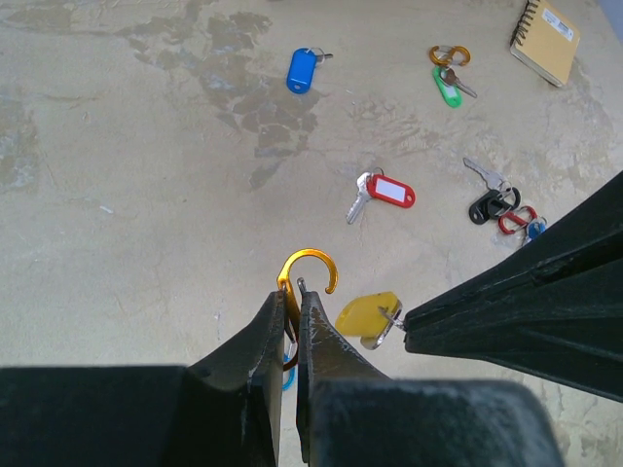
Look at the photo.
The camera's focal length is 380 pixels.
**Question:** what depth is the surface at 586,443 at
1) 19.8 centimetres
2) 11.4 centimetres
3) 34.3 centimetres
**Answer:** 3) 34.3 centimetres

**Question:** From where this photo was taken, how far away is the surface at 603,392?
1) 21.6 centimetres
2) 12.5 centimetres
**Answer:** 2) 12.5 centimetres

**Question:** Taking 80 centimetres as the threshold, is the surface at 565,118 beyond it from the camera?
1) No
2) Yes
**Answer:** 1) No

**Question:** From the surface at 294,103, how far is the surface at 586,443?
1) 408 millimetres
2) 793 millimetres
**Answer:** 1) 408 millimetres

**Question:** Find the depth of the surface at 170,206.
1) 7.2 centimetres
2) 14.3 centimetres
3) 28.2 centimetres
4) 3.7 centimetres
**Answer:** 3) 28.2 centimetres

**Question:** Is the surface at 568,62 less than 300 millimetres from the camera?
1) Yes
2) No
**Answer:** 2) No

